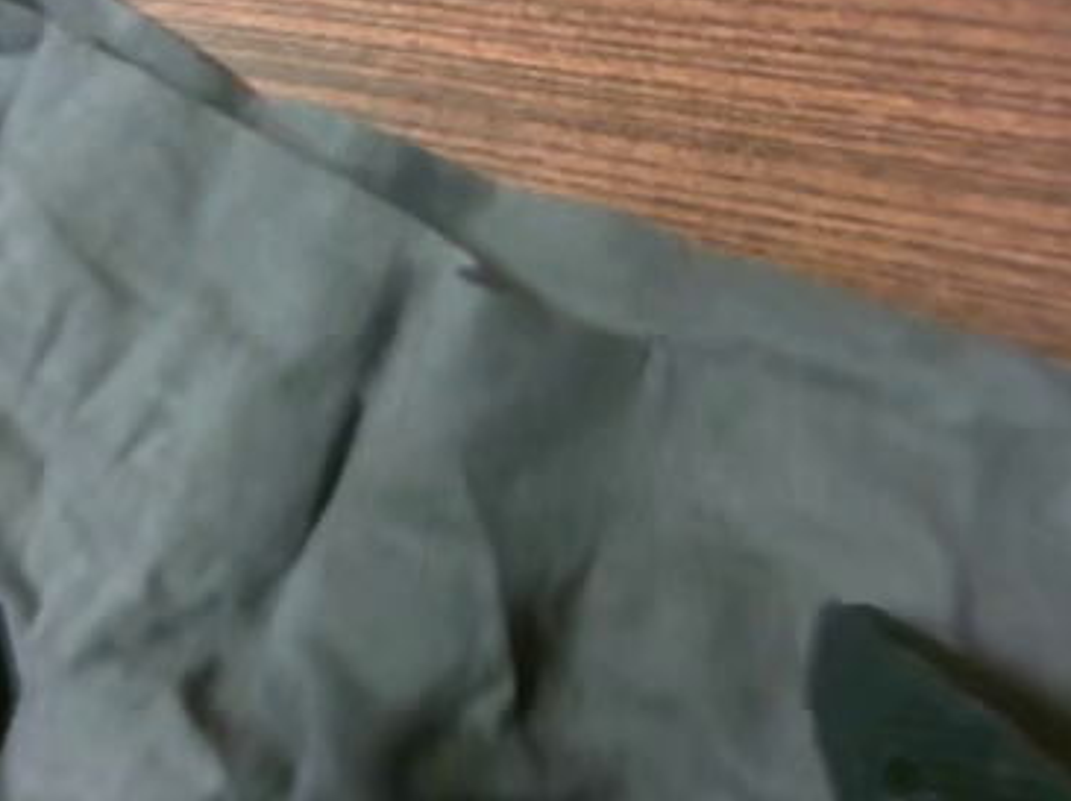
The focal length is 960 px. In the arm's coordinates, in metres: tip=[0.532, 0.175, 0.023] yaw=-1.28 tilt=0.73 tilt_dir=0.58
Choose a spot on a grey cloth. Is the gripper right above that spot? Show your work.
Grey cloth: pixel (409, 470)
Spot straight below the gripper: (471, 623)
Offset right in the image ≈ -0.009 m
Offset up in the image ≈ 0.020 m
Image right, in the arm's axes = (cos(yaw), sin(yaw)) = (cos(-1.28), sin(-1.28)) = (0.287, -0.958)
Image up, in the arm's axes = (-sin(yaw), cos(yaw)) = (0.958, 0.287)
Move = offset right × image right + offset up × image up = -0.009 × (0.287, -0.958) + 0.020 × (0.958, 0.287) = (0.017, 0.014) m
Goal = tip + move = (0.532, 0.175) + (0.017, 0.014) = (0.549, 0.189) m
Length of the move = √(0.017² + 0.014²) = 0.022 m
Lined up (within 0.02 m)? 0.022 ≥ 0.02, so no
